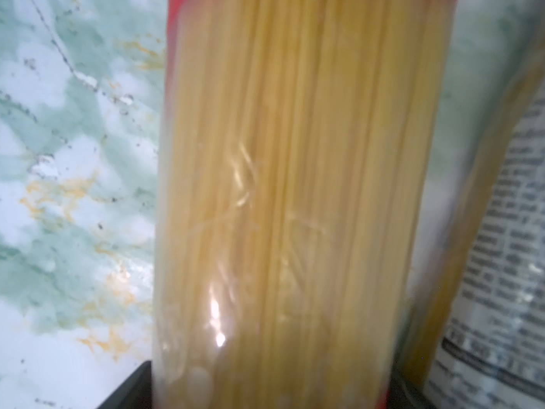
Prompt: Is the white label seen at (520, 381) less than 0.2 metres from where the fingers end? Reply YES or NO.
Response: YES

